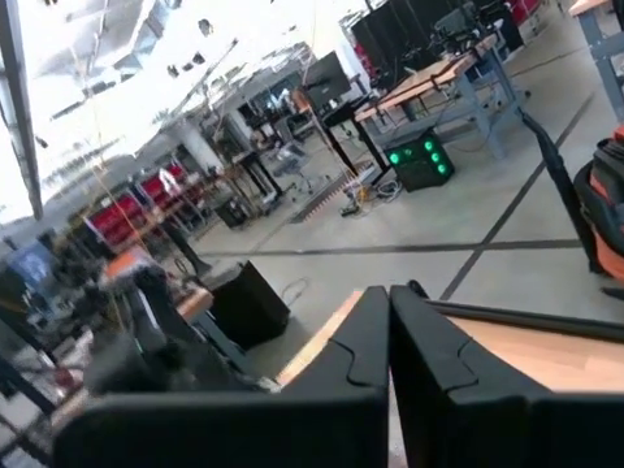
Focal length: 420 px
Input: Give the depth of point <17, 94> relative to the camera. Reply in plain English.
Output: In this image, the depth of point <17, 94> is roughly 317.5 cm.
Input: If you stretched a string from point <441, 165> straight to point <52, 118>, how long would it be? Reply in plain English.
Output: Taking depth into account, point <441, 165> and point <52, 118> are 389.5 cm apart.
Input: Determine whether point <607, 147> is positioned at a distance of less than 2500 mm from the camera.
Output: Yes.
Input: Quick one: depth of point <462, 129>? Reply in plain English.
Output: Point <462, 129> appears at a camera distance of 401.1 cm.
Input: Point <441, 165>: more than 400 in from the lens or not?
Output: No.
